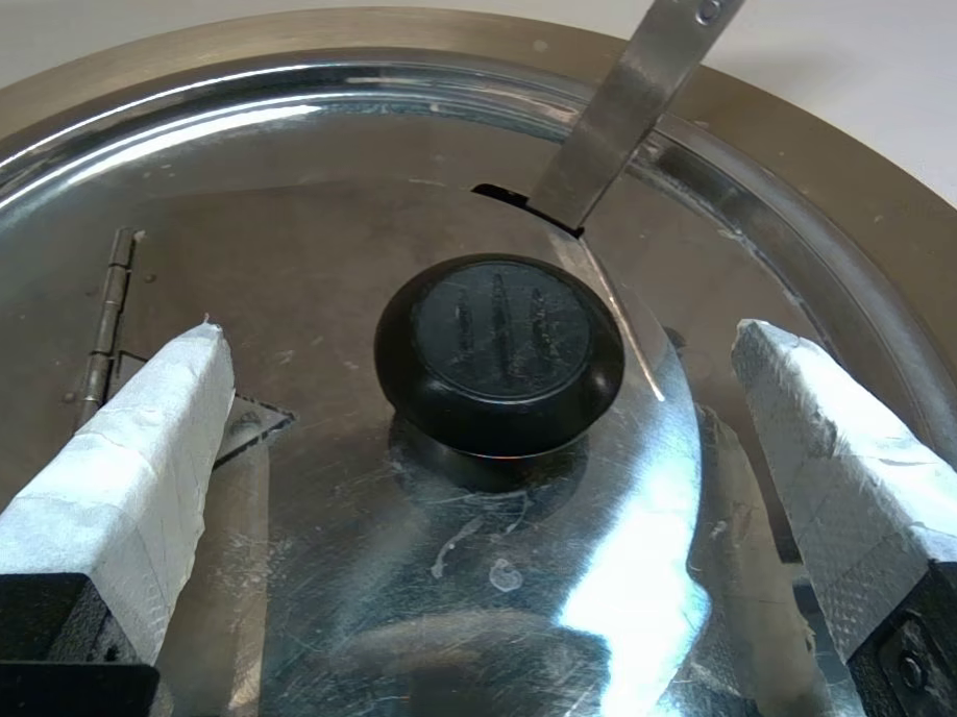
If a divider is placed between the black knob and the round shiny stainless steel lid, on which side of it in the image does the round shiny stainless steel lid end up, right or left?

left

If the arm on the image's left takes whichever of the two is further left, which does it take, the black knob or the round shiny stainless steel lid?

the round shiny stainless steel lid

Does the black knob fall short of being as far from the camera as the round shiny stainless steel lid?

yes

